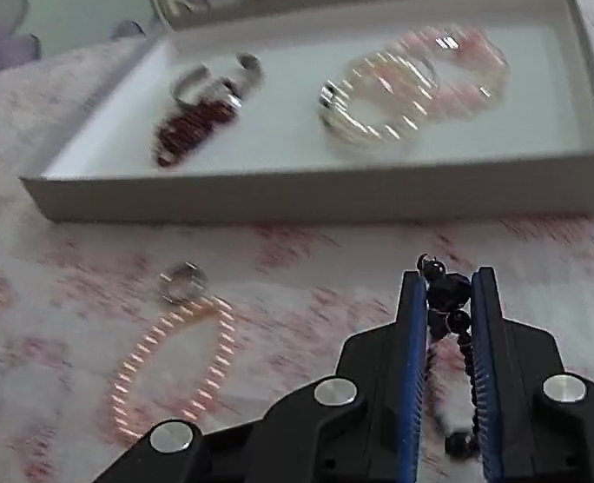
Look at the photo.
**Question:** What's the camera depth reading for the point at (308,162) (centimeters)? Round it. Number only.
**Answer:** 28

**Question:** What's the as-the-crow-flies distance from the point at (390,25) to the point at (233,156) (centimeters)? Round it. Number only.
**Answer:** 15

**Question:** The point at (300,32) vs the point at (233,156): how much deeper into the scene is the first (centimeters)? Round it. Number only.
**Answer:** 8

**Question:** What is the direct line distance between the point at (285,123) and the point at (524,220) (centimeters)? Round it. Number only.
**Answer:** 16

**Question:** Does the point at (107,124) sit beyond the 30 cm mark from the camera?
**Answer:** Yes.

